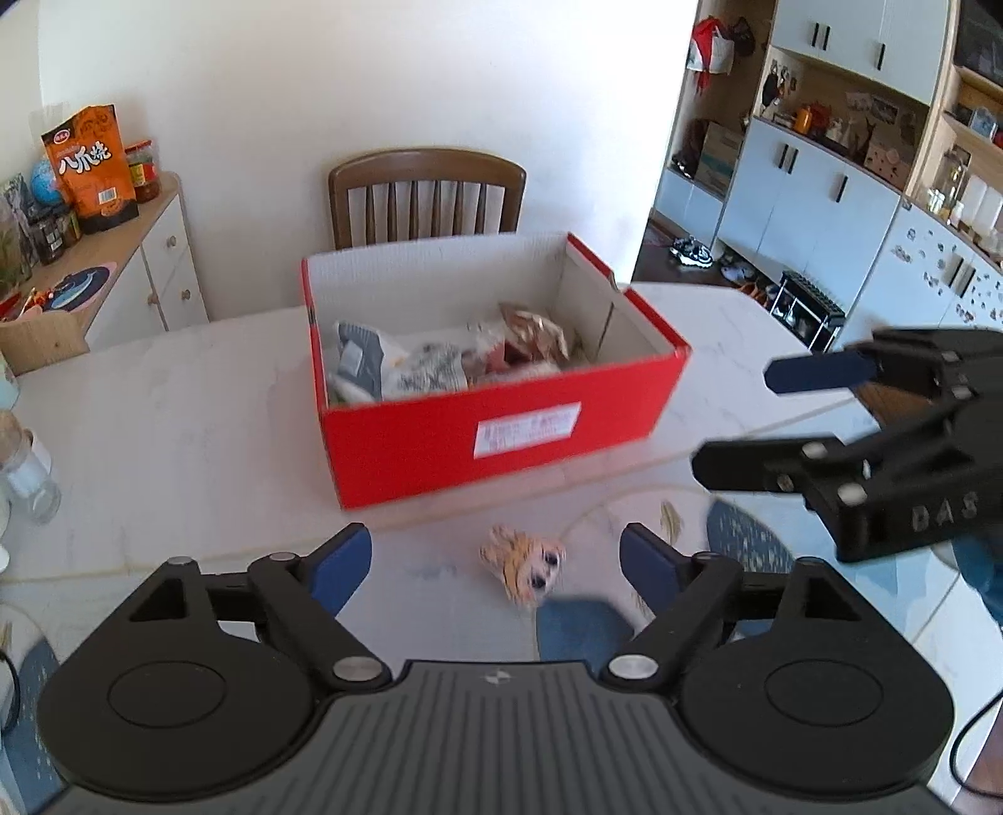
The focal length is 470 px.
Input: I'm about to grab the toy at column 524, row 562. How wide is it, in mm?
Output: Probably around 53 mm.
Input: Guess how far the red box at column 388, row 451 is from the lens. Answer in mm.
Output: Looks like 296 mm.
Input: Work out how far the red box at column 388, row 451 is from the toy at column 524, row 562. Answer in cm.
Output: About 11.3 cm.
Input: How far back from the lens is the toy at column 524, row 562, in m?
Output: It's 0.292 m away.
